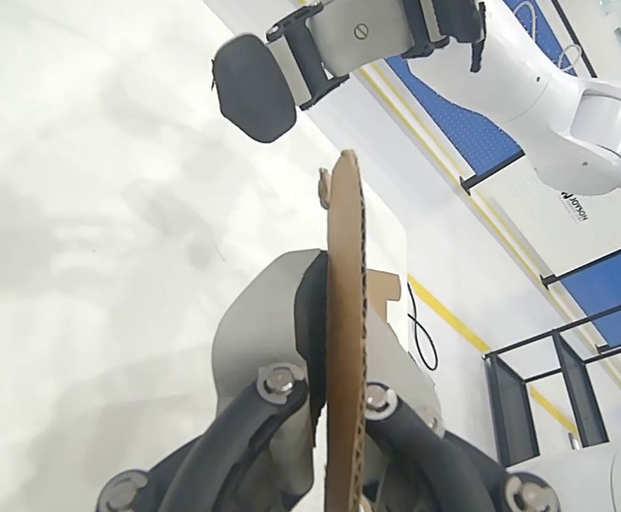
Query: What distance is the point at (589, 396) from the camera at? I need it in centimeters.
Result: 177
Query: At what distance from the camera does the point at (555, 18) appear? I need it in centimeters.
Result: 253
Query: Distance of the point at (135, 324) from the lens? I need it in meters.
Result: 0.29
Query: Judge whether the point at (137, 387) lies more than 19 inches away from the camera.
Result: No
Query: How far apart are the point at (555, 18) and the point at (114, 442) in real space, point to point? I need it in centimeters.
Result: 321
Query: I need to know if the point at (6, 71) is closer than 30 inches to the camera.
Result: Yes
